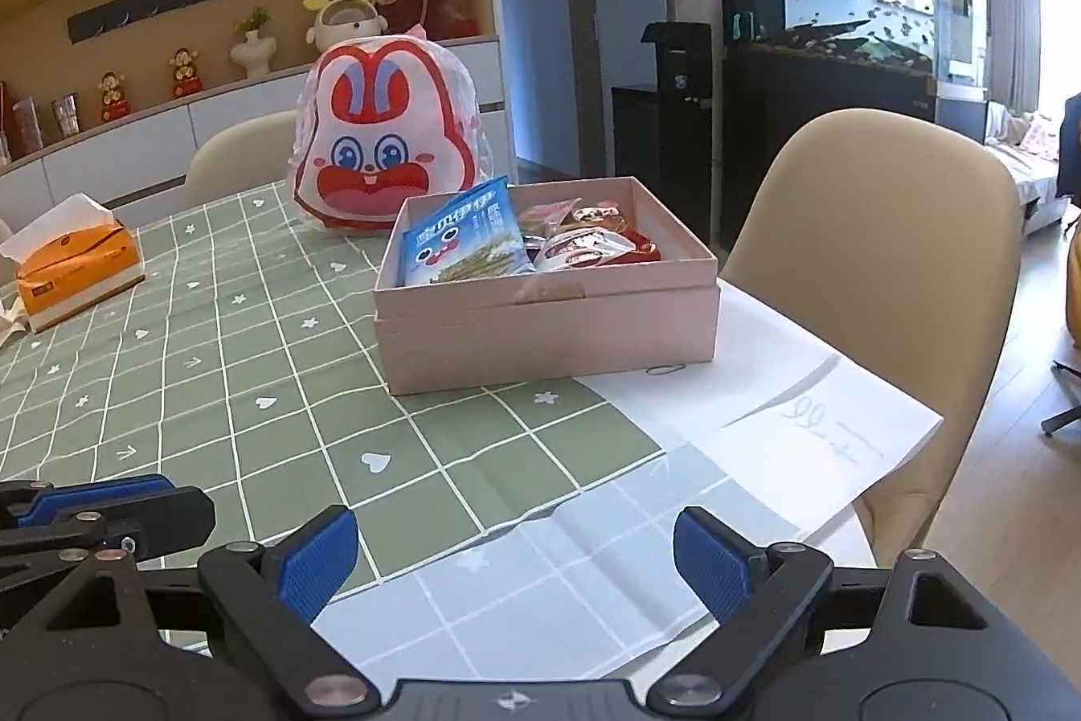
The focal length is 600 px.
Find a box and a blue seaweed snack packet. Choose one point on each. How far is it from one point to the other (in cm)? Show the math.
Box: pixel (607, 317), depth: about 33.9 cm
Blue seaweed snack packet: pixel (472, 237), depth: about 38.5 cm
Difference across the image: about 9.8 cm
Depth difference = 38.5 - 33.9 = 4.6 cm
Total distance = sqrt(difference across the image^2 + depth difference^2) = sqrt(9.8^2 + 4.6^2) = 10.8 cm
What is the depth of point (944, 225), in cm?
50.6
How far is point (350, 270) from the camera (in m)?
0.540
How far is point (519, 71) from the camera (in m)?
3.027
